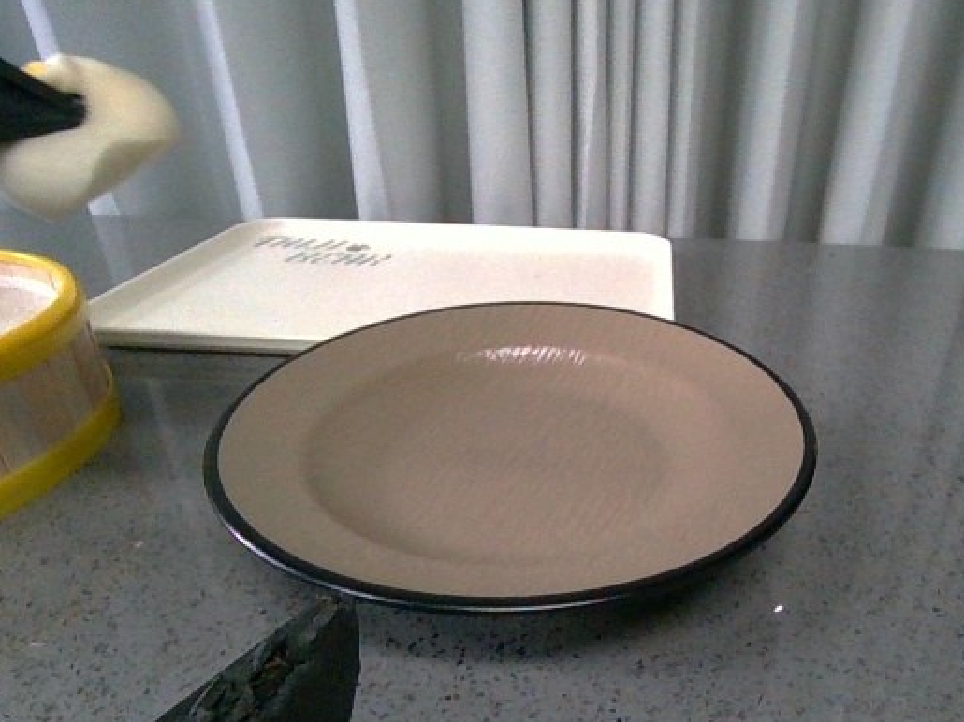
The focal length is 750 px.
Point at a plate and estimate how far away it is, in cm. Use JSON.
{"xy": [511, 449], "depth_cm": 33.1}
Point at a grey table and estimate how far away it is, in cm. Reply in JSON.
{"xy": [923, 459], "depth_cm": 36.4}
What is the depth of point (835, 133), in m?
0.678
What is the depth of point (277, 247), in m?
0.651
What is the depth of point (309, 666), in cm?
8.5
